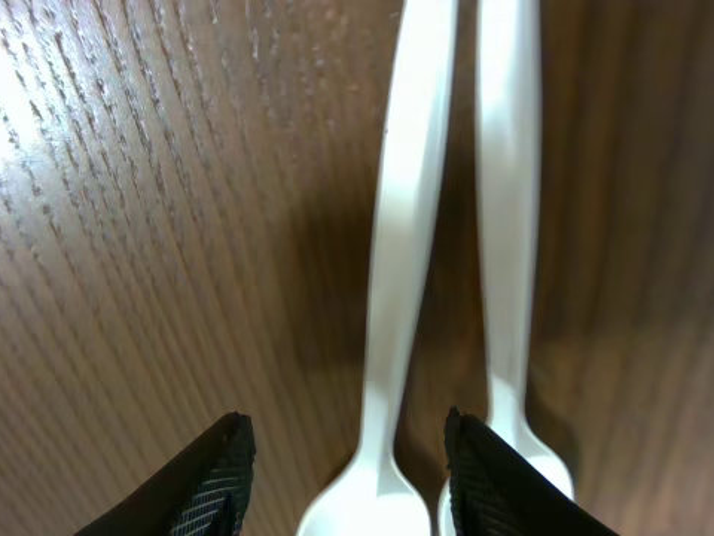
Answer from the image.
**What depth would a depth sensor at the camera report for pixel <302, 352>?
Options: 230 millimeters | 111 millimeters**
111 millimeters

**Of pixel <473, 353> and pixel <152, 154>, which sits deeper in the scene?
Options: pixel <152, 154> | pixel <473, 353>**
pixel <473, 353>

**Estimate the distance from the camera to pixel <110, 417>.
Options: 308 millimeters | 67 millimeters | 111 millimeters | 185 millimeters**
111 millimeters

**What's the range from the camera to pixel <281, 375>?
Options: 23 millimeters | 39 millimeters | 113 millimeters | 67 millimeters**
113 millimeters

**How far off is pixel <603, 258> from whoever took this picture?
Options: 241 millimeters | 111 millimeters**
111 millimeters

**What is the distance between the camera and pixel <281, 134>?
Options: 184 millimeters | 87 millimeters**
87 millimeters

**Using depth, how far is pixel <110, 417> from pixel <302, 352>?
Options: 48 millimeters | 26 millimeters**
48 millimeters

**From pixel <603, 258>, how far is pixel <281, 375>?
Options: 79 millimeters | 133 millimeters | 47 millimeters**
79 millimeters

